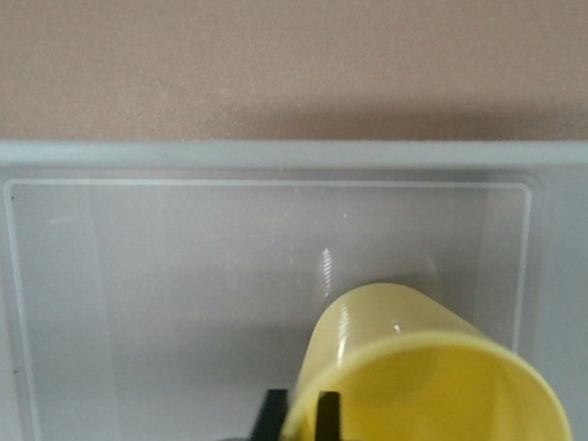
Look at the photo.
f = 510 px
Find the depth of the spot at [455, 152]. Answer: 7.7 in.
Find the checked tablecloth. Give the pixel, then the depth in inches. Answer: I can't find the checked tablecloth in this picture.
